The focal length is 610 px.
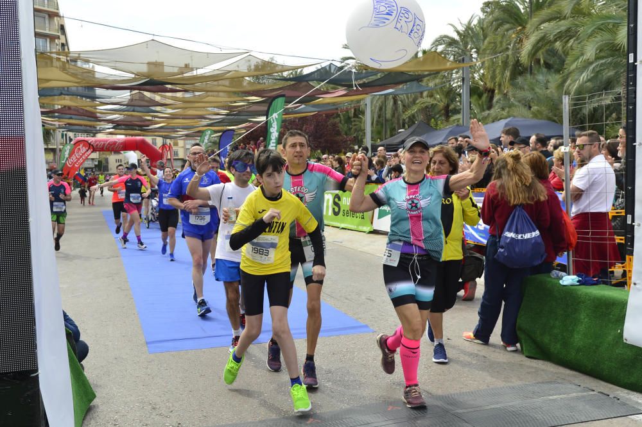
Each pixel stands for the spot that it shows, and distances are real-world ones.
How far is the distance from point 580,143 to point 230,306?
422cm

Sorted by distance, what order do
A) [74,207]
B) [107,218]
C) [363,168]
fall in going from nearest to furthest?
1. [363,168]
2. [107,218]
3. [74,207]

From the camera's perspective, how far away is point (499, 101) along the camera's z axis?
91.2 ft

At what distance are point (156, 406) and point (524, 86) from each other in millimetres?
24320

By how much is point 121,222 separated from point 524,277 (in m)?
15.0

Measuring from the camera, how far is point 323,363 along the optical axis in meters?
5.32

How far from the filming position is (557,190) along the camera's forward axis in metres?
8.70

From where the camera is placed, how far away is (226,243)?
5.80 metres

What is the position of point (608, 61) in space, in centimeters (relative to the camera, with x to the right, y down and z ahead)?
(815, -431, 1716)

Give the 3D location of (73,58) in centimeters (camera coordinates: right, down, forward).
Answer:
(-529, -332, 1297)

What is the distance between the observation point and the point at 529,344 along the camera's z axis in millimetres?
5449

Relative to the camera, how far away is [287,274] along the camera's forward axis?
455 centimetres

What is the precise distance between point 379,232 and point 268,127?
19.6ft

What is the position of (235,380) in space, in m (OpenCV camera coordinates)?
(-0.69, 1.35, 4.89)

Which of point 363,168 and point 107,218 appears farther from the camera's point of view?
point 107,218

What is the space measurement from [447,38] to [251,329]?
98.3ft

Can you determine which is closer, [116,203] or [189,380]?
[189,380]

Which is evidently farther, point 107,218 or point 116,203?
point 107,218

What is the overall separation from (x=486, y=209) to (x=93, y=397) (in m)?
3.76

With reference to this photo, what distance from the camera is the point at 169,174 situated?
1320 cm

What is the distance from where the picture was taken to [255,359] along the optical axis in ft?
18.2

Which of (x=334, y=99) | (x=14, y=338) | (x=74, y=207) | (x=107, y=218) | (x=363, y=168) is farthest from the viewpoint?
(x=74, y=207)

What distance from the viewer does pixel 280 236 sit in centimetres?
455
